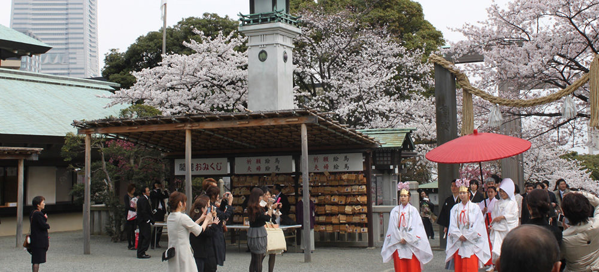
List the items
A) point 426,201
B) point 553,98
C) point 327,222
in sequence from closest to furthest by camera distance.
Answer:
point 553,98 < point 327,222 < point 426,201

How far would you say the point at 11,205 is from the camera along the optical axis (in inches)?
729

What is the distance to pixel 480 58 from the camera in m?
14.8

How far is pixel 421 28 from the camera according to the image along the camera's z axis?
1121 inches

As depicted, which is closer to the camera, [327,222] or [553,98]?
[553,98]

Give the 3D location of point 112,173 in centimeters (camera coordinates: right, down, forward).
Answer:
(-555, 111, 1677)

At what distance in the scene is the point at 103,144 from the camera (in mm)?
17969

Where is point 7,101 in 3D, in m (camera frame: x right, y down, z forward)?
(-9.93, -1.16, 19.16)

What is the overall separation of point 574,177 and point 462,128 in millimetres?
13902

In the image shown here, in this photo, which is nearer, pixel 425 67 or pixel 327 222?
pixel 327 222

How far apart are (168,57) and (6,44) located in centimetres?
567

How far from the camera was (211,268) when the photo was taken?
24.1ft

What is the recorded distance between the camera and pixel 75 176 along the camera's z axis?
2073cm

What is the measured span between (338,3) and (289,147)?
14631 mm

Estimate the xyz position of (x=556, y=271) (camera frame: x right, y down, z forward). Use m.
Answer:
(1.36, 0.71, 2.97)

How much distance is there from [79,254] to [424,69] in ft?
55.4

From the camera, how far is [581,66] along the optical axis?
528 inches

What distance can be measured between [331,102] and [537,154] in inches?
355

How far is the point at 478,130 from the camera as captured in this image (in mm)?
17250

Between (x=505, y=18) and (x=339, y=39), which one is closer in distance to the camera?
(x=505, y=18)

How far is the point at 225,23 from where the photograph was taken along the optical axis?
1156 inches

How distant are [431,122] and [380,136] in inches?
291

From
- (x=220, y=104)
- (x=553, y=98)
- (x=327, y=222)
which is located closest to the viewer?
(x=553, y=98)
